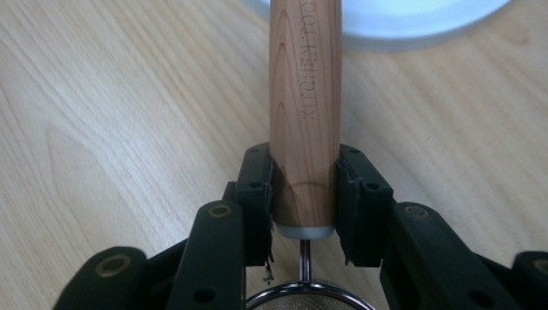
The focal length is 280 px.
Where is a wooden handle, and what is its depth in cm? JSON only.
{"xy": [305, 20], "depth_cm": 8.6}
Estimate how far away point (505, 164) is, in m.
0.14
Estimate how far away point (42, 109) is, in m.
0.13
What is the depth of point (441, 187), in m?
0.14
